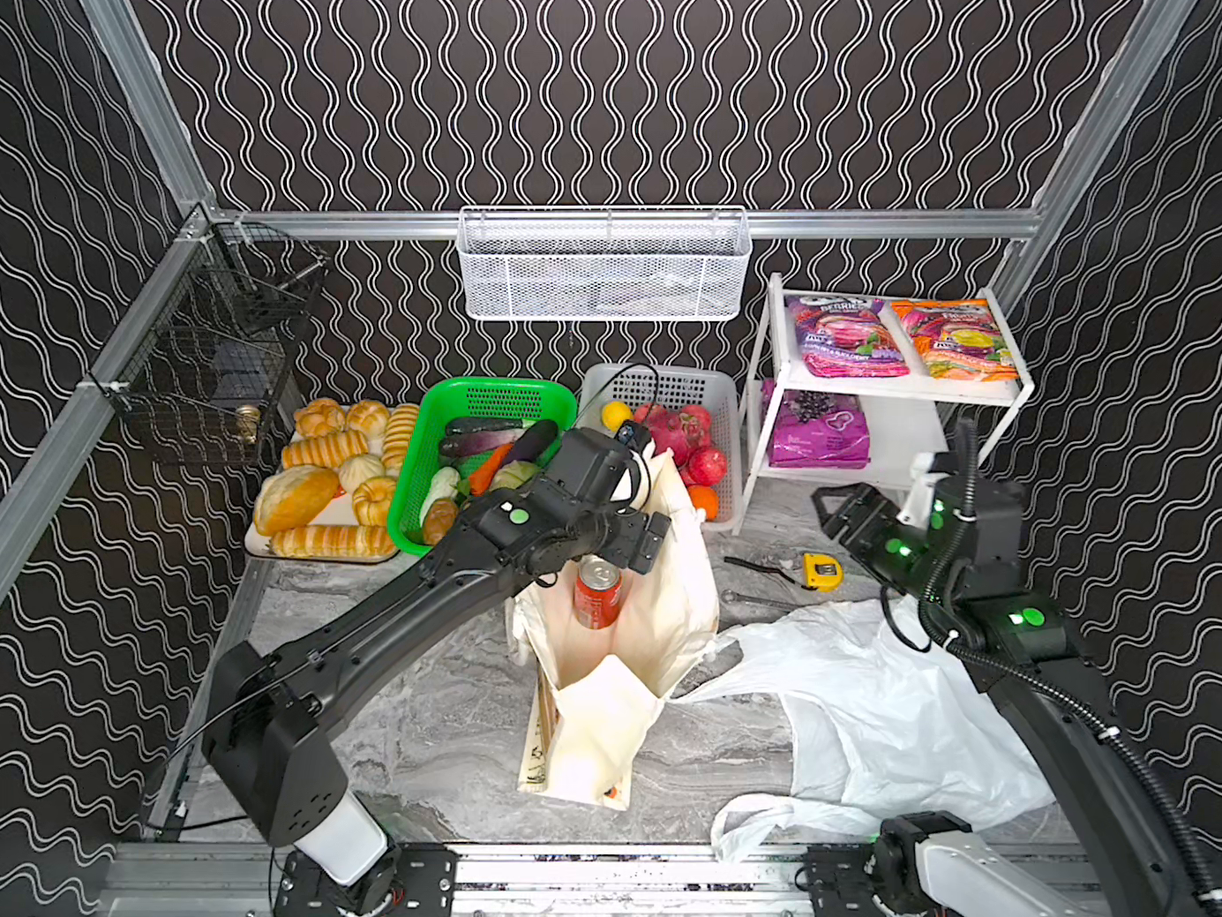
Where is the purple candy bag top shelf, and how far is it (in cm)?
(842, 338), 81.0 cm
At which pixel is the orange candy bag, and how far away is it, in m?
(958, 341), 0.812 m
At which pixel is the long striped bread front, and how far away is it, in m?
(296, 543), 1.020 m
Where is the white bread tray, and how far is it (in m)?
(340, 513), 1.097 m
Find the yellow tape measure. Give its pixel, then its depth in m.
(821, 573), 1.000 m
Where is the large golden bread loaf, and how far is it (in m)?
(288, 499), 1.044 m
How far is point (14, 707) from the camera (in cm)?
63.3
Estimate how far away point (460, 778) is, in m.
0.835
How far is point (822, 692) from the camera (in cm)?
88.6
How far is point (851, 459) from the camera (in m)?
0.899
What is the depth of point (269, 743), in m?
0.415
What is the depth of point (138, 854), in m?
0.789
